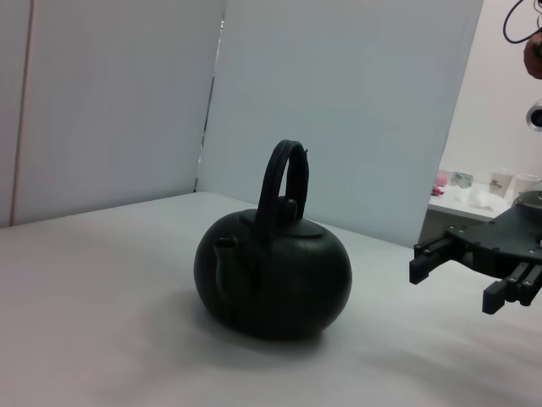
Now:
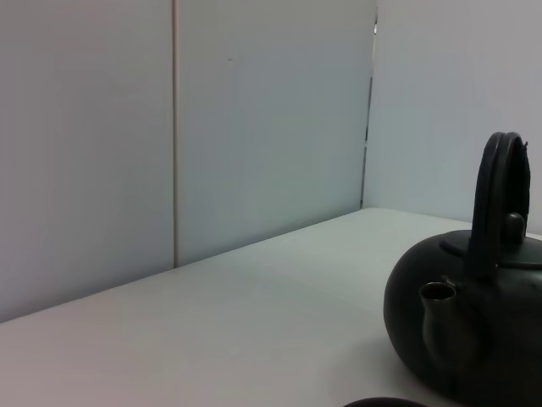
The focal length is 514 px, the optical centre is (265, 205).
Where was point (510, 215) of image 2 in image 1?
[289, 200]
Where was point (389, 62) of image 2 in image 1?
[231, 66]
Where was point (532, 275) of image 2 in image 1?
[294, 241]
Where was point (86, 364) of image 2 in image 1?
out of view
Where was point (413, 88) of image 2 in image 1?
[248, 93]
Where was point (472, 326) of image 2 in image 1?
[250, 272]
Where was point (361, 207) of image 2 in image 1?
[195, 190]
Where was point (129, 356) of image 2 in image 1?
out of view
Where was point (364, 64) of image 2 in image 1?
[209, 64]
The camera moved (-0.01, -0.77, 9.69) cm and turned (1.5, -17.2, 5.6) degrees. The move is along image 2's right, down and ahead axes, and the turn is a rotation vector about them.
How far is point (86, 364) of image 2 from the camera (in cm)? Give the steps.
Match in image 1: out of view, so can't triangulate
Depth by eye ≈ 34.1 cm
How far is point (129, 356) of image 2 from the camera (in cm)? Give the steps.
Match in image 1: out of view, so can't triangulate
Depth by eye ≈ 35.2 cm
